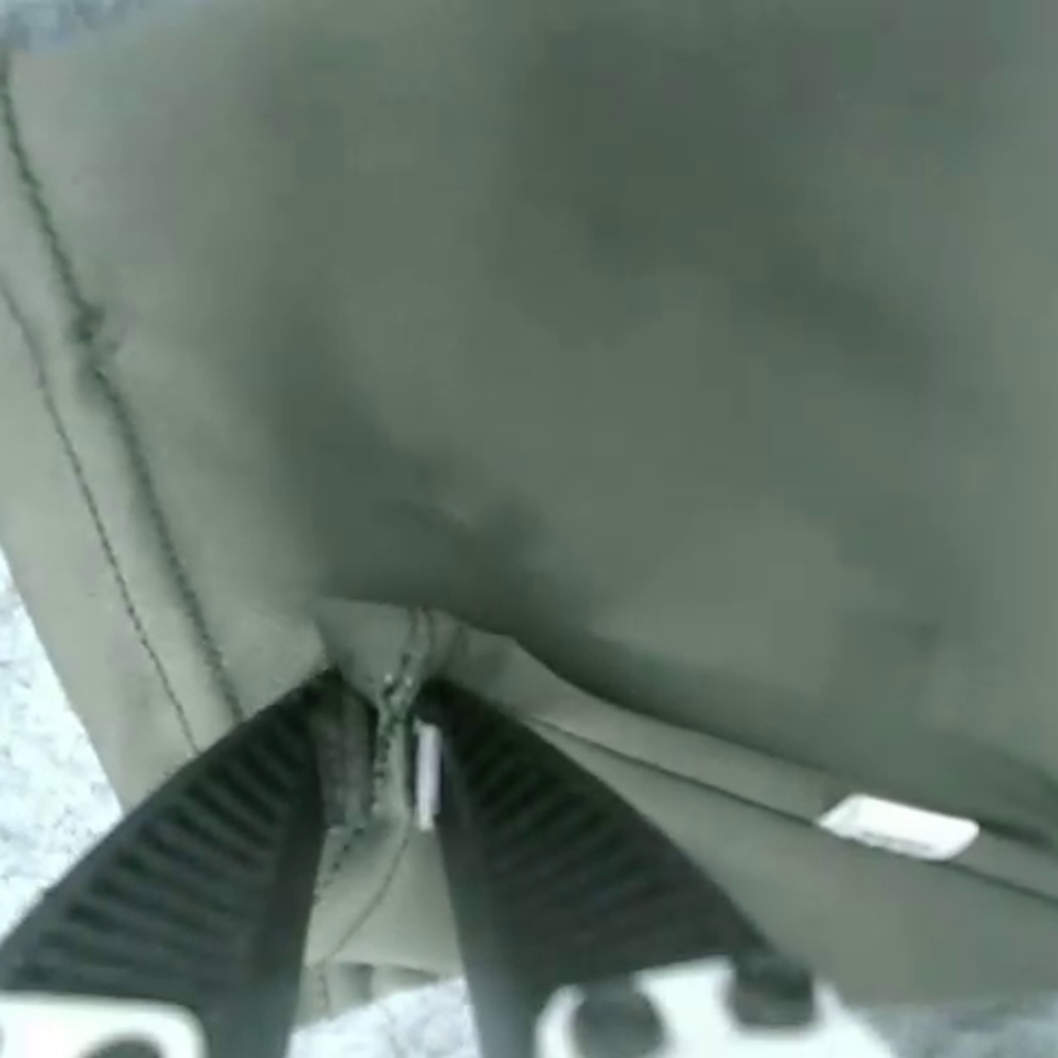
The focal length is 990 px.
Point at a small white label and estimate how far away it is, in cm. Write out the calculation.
Location: (898, 827)
Edges: (829, 812), (971, 845)
Apparent span = sqrt((971 - 829)^2 + (845 - 812)^2) = 146 px
Real span ≈ 2.3 cm
Distance = focal length * real span / apparent span = 990 * 2.3 / 146 = 15.6 cm
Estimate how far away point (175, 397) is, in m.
0.118
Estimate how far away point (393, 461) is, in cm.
12.4
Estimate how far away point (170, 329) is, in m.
0.115
